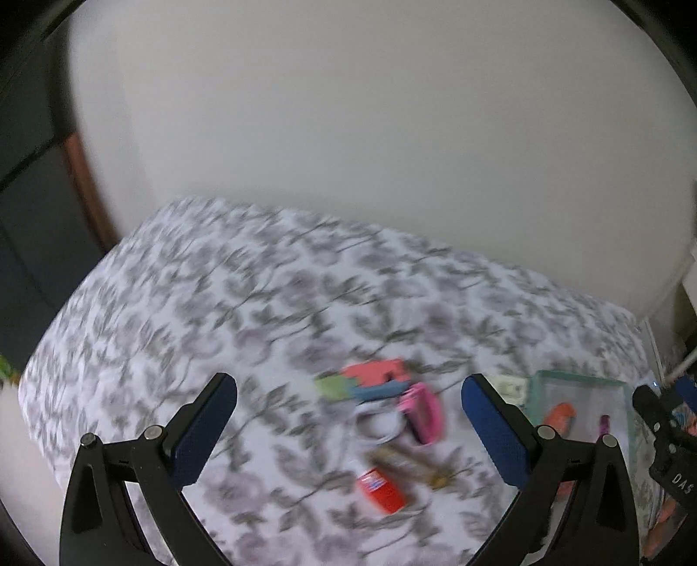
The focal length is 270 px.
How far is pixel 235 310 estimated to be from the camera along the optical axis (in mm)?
367

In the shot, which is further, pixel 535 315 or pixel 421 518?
pixel 535 315

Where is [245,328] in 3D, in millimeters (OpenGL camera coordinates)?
(-140, -39, -348)

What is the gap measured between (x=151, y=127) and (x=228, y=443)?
817mm

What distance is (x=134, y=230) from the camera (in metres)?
0.514

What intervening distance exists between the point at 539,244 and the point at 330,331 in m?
0.427

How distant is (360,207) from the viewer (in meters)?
0.514

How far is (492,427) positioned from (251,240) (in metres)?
0.485

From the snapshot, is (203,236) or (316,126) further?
(203,236)

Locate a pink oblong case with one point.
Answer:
(422,411)

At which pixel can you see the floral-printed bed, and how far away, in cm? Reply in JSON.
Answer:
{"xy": [218, 304], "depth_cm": 37.3}

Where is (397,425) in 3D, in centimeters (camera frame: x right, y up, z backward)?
(5.2, -13.2, -25.5)

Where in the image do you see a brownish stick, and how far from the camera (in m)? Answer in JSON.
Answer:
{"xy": [409, 466], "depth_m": 0.223}

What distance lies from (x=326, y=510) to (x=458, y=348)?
0.258 meters

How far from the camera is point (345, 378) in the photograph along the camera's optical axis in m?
0.290

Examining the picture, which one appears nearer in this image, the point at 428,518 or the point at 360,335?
the point at 428,518

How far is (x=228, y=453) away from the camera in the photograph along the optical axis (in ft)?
0.781

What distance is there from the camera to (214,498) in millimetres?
201

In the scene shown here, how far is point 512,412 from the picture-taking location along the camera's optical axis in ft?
0.239

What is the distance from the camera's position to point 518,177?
35.5 centimetres

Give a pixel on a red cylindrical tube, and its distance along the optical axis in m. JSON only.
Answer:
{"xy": [382, 490], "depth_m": 0.208}
